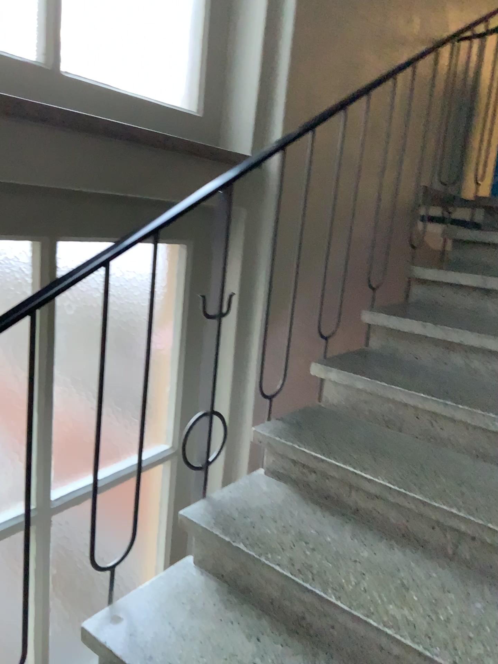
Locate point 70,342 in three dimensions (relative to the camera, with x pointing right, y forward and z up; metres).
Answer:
(-0.54, 1.68, -0.05)

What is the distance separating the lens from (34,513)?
159 centimetres

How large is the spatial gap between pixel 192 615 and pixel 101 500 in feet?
1.23

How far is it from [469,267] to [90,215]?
1.66 metres

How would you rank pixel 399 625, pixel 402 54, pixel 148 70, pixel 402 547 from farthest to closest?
1. pixel 402 54
2. pixel 148 70
3. pixel 402 547
4. pixel 399 625

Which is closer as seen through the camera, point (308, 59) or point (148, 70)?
point (148, 70)

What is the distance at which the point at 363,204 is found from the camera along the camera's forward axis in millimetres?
2580

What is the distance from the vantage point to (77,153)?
1.37m

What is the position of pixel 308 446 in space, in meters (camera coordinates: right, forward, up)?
(0.18, 1.66, -0.36)

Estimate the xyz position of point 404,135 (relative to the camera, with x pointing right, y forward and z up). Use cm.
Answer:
(77, 271, 93)

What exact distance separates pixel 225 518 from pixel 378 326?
98 cm

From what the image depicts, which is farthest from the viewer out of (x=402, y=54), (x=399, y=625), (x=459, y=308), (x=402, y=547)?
(x=402, y=54)

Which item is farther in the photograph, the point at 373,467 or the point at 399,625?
the point at 373,467

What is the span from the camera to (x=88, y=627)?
51.5 inches

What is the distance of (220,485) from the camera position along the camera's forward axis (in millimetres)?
2195

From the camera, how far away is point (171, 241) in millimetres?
2012

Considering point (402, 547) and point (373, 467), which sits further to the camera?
point (373, 467)

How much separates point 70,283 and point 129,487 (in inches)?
23.0

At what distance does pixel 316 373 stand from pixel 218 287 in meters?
0.61

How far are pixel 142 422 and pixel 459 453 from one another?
3.09ft

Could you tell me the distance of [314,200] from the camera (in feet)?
7.38

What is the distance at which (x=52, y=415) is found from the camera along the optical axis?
171 cm

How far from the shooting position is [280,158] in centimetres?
210
